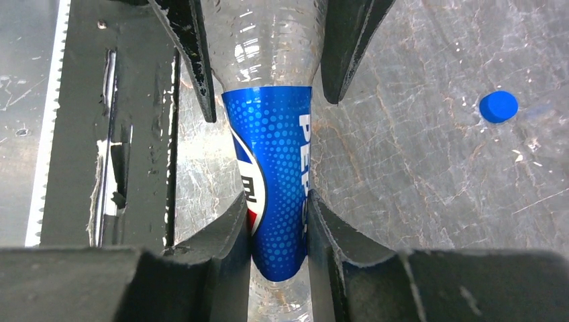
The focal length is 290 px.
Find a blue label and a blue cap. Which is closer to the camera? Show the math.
Blue label: pixel (267, 110), depth ≈ 10.6 cm
Blue cap: pixel (498, 104), depth ≈ 27.6 cm
Compare the depths: 10.6 < 27.6
Closer to the camera: blue label
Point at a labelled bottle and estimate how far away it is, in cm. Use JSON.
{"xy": [266, 33], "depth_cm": 10.2}
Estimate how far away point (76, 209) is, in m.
0.26
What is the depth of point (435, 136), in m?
0.28
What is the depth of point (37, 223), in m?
0.26
